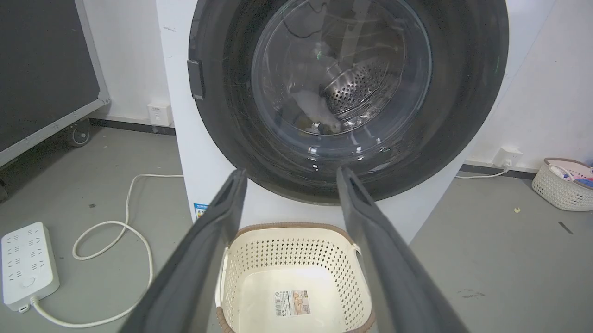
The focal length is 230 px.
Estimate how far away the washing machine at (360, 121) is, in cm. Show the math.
Physical span ≈ 56.0 cm
Endpoints: (174, 121), (486, 121)
Span in the image = 486 - 174 = 312 px
Depth = focal length · physical span / span in the image = 230 · 56.0 / 312 = 41.3 cm
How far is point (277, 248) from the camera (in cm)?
57.7
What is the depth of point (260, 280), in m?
0.574
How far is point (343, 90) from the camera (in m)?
0.437
